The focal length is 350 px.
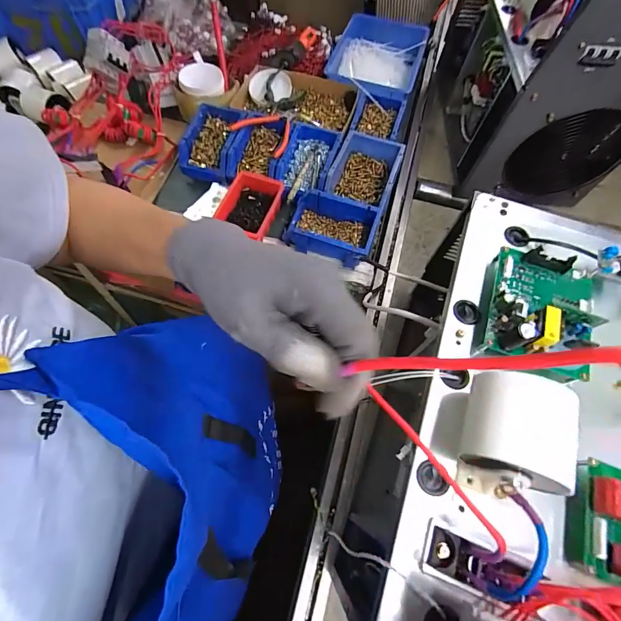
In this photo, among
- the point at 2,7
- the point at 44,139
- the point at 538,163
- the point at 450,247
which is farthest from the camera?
the point at 2,7

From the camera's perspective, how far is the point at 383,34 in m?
0.921

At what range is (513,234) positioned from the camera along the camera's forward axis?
1.428 ft

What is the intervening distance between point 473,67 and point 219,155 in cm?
61.5

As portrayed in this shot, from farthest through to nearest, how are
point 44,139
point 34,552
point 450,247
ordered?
point 450,247 > point 44,139 > point 34,552

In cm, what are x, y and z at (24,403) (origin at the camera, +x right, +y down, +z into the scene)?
(-14.1, 4.5, 16.8)

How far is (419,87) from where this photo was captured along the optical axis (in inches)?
36.41

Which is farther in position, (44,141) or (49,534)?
(44,141)

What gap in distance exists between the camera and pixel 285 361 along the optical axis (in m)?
0.175

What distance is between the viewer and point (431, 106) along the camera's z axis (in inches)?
36.58

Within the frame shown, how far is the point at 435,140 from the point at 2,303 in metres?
1.043

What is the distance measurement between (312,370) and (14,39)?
1.288 meters

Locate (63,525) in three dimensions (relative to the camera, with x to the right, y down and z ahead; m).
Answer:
(-0.130, 0.113, 0.183)

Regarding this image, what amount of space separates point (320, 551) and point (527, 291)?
44.5cm

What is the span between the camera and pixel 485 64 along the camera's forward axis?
0.710 m

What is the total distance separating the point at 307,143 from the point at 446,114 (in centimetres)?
42.1

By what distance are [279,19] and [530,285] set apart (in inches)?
41.72

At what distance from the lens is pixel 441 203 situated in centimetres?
80.8

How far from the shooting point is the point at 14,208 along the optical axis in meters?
0.223

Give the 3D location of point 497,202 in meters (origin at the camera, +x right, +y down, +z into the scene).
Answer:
(0.240, -0.139, 0.452)

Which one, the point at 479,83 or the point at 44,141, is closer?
the point at 44,141

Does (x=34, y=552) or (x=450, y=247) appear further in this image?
(x=450, y=247)

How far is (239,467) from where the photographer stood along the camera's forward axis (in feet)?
1.415
